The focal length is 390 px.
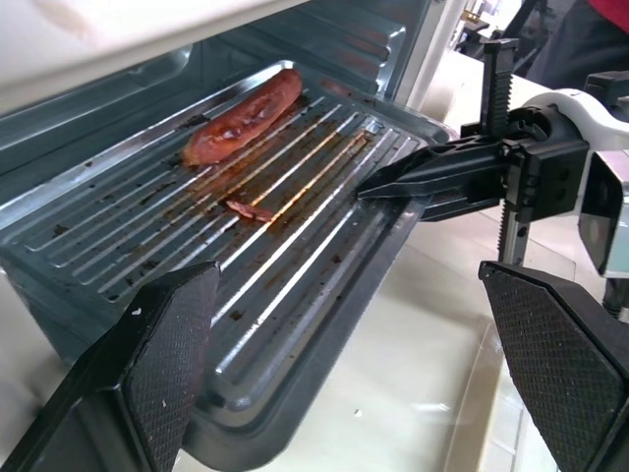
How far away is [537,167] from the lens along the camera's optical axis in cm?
16.7

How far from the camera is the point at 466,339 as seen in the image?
0.244 meters

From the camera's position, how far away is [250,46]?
29.1 cm

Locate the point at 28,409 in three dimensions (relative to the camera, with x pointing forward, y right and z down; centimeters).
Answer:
(6.5, -4.9, 2.9)

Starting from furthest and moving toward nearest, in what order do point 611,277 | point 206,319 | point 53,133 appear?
1. point 53,133
2. point 611,277
3. point 206,319

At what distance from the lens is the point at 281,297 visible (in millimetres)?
150

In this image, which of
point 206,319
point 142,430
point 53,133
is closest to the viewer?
point 142,430

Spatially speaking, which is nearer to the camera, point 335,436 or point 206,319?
point 206,319

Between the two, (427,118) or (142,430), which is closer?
(142,430)

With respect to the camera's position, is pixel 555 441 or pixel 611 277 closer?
pixel 555 441

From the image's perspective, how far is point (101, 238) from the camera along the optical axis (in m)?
0.165

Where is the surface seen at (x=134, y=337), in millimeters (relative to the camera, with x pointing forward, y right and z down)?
(65, -30, 17)

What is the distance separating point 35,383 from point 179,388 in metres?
0.024

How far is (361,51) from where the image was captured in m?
0.263

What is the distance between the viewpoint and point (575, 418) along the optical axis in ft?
0.215

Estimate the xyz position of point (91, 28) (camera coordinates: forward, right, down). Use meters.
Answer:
(0.061, -0.036, -0.034)

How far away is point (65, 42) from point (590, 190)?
0.617ft

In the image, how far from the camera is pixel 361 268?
162 millimetres

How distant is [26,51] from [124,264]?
4.46 inches

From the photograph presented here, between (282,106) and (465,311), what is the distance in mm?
177

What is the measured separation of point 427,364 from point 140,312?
19.4 centimetres

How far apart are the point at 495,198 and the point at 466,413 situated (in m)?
0.119

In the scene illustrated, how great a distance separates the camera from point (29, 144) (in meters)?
0.221
